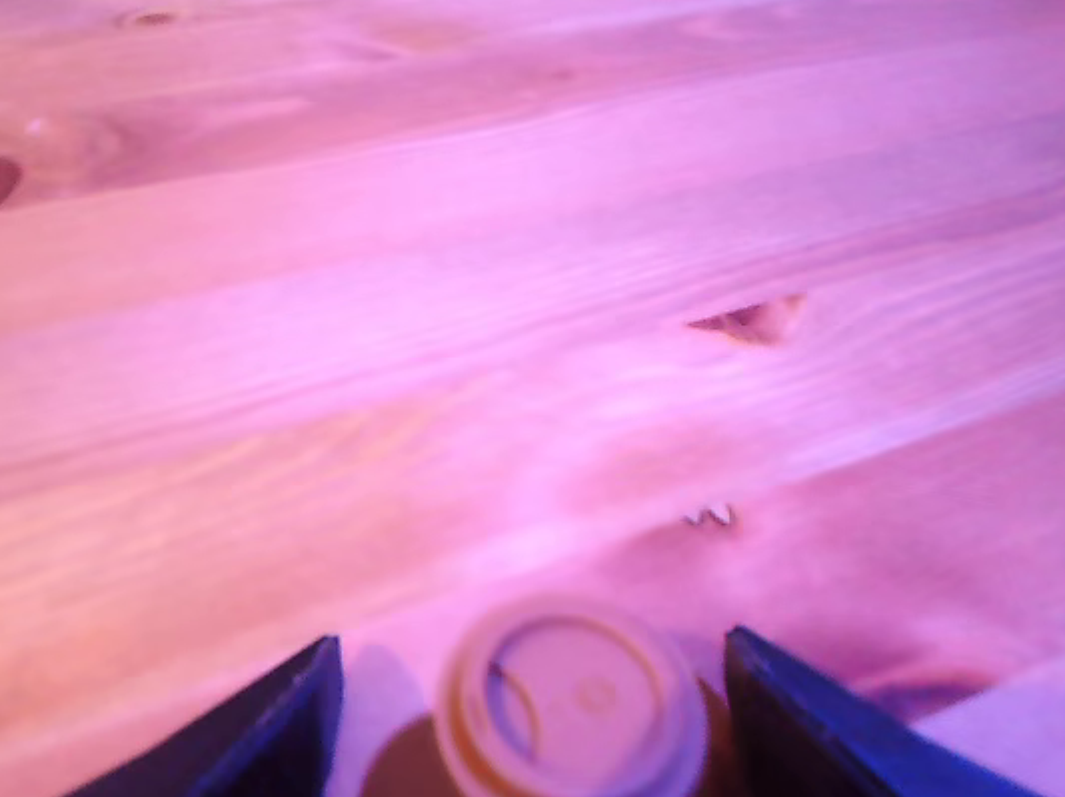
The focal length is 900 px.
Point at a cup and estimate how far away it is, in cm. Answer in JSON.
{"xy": [570, 712], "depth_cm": 10.3}
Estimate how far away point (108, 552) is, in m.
0.149
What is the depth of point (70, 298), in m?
0.191
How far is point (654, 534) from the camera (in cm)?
15.5
